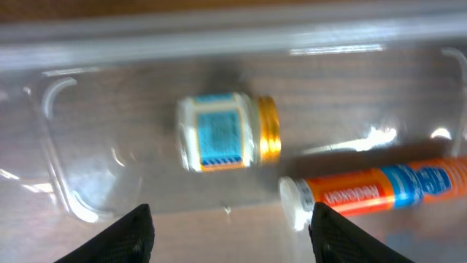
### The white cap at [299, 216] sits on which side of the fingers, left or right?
Right.

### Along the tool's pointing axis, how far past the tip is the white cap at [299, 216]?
4.5 cm.

